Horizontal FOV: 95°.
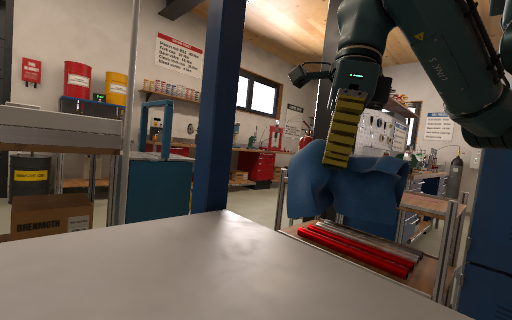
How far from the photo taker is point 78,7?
10.941 ft

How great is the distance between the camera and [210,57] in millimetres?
291

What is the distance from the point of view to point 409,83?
5747mm

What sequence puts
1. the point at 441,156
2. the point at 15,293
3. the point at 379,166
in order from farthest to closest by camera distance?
1. the point at 441,156
2. the point at 379,166
3. the point at 15,293

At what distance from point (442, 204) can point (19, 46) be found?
458.6 cm

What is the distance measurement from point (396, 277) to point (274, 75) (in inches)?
233.12

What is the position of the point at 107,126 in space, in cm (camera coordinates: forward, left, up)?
(150.7, 94.5, 21.3)

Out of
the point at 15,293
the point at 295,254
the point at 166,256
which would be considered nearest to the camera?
the point at 15,293

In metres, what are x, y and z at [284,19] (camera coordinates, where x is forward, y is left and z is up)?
(4.381, -0.527, 2.599)

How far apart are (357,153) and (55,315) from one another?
280.9cm

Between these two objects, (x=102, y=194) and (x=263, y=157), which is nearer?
(x=102, y=194)

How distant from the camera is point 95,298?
12.3 cm

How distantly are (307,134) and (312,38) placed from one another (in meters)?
3.866

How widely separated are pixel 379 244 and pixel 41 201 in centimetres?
214.3

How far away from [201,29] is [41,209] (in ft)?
14.164

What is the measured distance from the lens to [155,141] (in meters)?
3.774

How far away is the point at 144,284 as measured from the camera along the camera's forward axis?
5.46 inches

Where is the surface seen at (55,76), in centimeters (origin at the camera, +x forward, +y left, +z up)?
(325.4, 275.5, 114.7)

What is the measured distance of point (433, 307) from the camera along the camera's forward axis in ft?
0.479

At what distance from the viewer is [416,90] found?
564.1cm

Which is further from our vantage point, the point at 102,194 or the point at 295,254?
the point at 102,194

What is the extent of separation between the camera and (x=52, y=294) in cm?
12.3

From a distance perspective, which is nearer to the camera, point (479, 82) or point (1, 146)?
point (479, 82)
